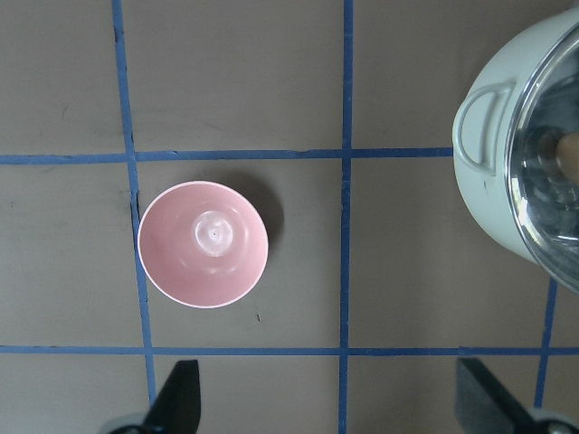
Which object, the pot seen at <485, 181> or the spot at pixel <31, 286>, has more distance to the camera?
The spot at pixel <31, 286>

How far away does the spot at pixel <433, 349> sit from the point where this was shot?
50.2 centimeters

Give me the range from the camera to the spot at pixel <258, 253>.
45.4 centimeters

I'm wondering how far the spot at pixel <300, 346> is from the pot seen at <485, 181>.
28.3 centimeters

Work out how far the spot at pixel <13, 166> is from the camera's viewpoint.
47.5 centimeters

From the camera, how far is the spot at pixel <38, 229>?
48.9 centimeters

How far from the spot at pixel <38, 229> is the spot at pixel <31, 286>?
7.4 centimeters

